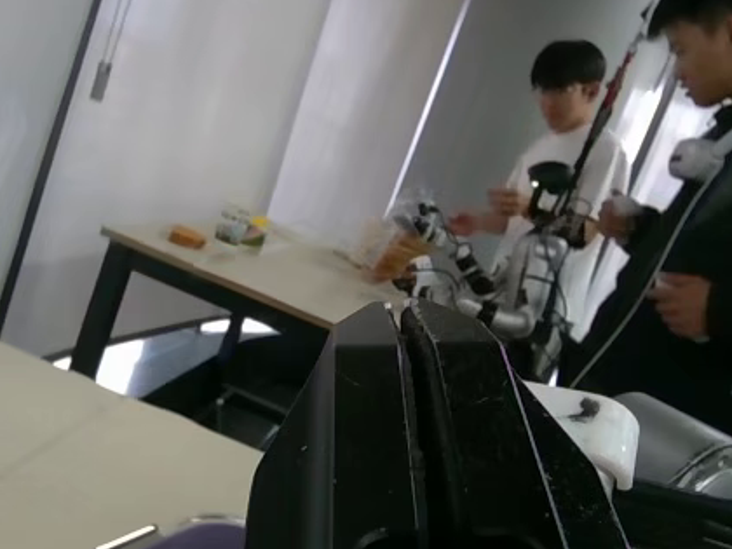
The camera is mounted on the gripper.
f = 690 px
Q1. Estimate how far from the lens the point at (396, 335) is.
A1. The point at (396, 335) sits about 8.0 centimeters away.

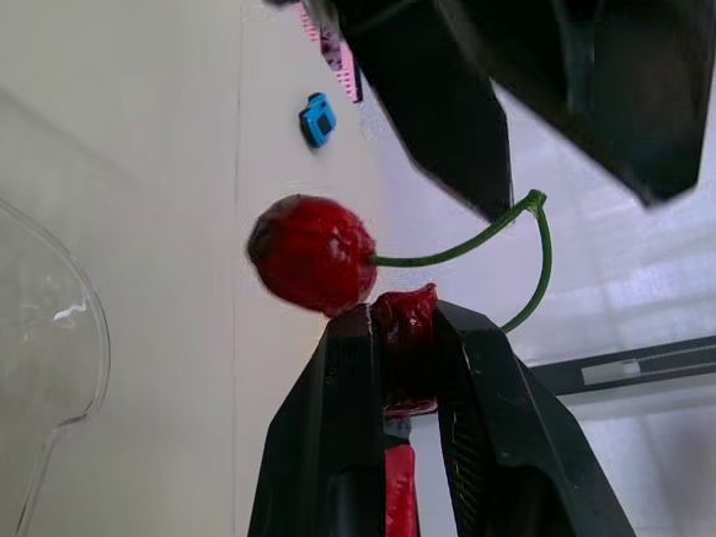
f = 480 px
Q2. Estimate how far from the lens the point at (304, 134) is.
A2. The point at (304, 134) sits about 55.8 centimeters away.

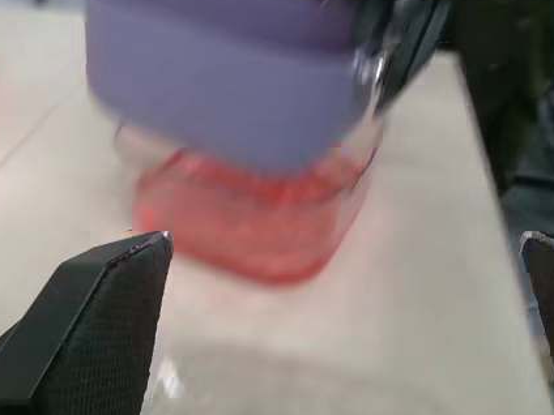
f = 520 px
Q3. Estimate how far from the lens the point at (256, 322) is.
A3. The point at (256, 322) sits about 30.1 centimeters away.

